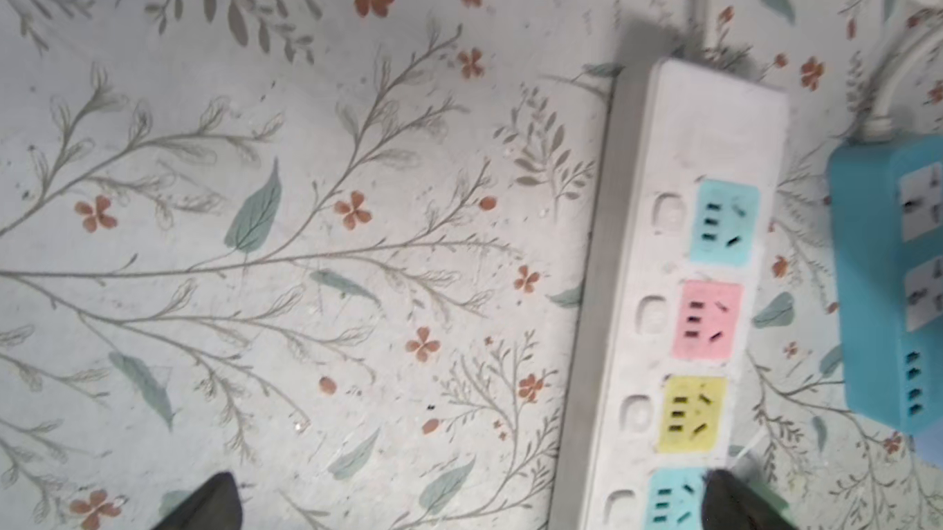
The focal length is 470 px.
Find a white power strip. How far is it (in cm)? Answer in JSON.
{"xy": [697, 130], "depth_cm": 20.0}
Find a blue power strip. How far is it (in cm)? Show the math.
Position in the image: (891, 188)
Edge pixels: (887, 142), (908, 433)
Apparent size = sqrt((908 - 887)**2 + (433 - 142)**2) = 292 px
True size ~ 15.9 cm
Distance = focal length * true size / apparent size = 470 * 15.9 / 292 = 25.6 cm
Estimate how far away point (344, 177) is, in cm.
18.7
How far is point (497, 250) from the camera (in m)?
0.211
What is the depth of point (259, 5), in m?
0.171
